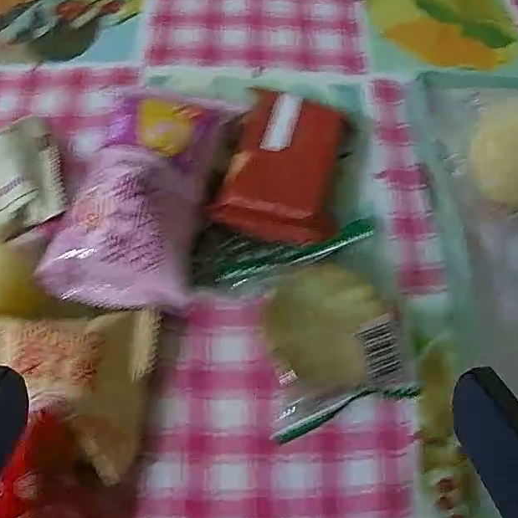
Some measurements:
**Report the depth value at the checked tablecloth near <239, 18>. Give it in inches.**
10.9 in

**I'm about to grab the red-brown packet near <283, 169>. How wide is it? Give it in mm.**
45 mm

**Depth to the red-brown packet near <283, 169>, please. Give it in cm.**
21.3 cm

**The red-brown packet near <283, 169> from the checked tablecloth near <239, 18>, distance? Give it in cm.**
11.6 cm

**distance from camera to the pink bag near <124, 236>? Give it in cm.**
18.7 cm

